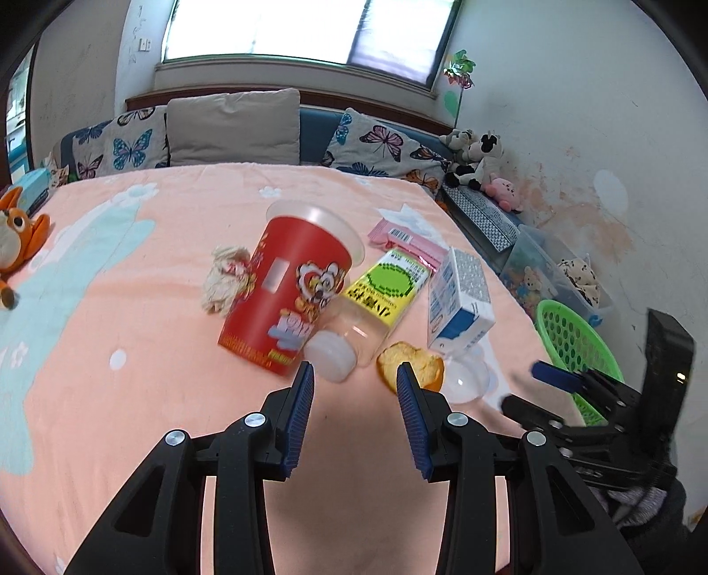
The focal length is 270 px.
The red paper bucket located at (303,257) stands 10.3 centimetres high.
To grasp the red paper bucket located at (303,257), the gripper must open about 6.2 centimetres.
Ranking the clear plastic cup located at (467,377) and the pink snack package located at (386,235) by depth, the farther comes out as the pink snack package.
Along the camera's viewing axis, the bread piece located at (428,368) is 20.8 centimetres out.
